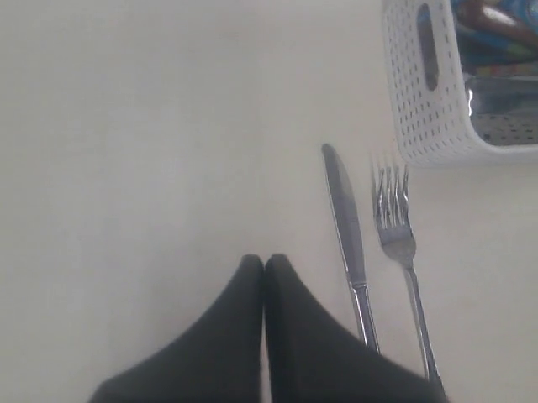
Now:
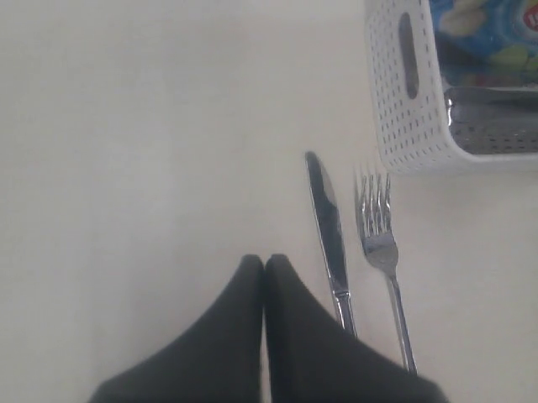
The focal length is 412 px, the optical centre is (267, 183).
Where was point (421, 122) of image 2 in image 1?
[441, 114]
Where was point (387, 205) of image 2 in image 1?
[405, 197]
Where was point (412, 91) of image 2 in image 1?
[431, 83]
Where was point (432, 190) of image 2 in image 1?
[450, 182]
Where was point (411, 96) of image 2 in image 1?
[431, 88]
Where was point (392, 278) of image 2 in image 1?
[410, 270]
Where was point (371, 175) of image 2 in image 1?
[388, 168]
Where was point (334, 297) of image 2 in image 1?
[352, 289]
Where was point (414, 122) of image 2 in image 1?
[434, 113]
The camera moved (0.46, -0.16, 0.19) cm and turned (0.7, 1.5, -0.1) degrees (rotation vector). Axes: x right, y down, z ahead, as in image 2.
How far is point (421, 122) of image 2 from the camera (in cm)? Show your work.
In image 1: (441, 114)
Lens distortion: small
Corrected for the turn = (441, 114) rotated by (-0.7, -1.5, 0.1) degrees = (428, 120)
Shift in x = 428 - 421 = 7 px, too small to triangulate
Estimated depth ~ 24.2 cm
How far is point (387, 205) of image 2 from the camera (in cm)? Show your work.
In image 1: (405, 197)
Lens distortion: small
Corrected for the turn = (405, 197) rotated by (-0.7, -1.5, 0.1) degrees = (393, 202)
Shift in x = 393 - 387 = 6 px, too small to triangulate
Estimated depth ~ 29.8 cm
